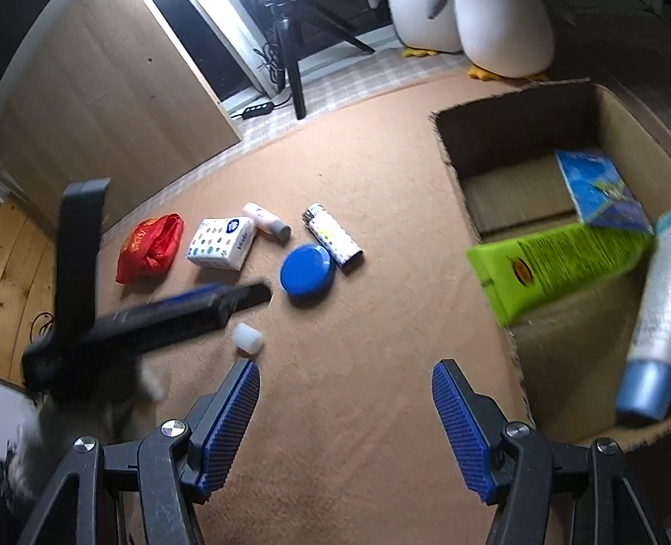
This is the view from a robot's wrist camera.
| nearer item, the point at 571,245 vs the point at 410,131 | point at 571,245 |
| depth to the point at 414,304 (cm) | 25 |
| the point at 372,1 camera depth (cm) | 38 |
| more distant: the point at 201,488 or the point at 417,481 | point at 417,481 |
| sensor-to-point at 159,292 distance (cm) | 40 |
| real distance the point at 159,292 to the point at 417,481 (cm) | 38 |
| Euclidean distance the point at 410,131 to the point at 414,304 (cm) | 20 |
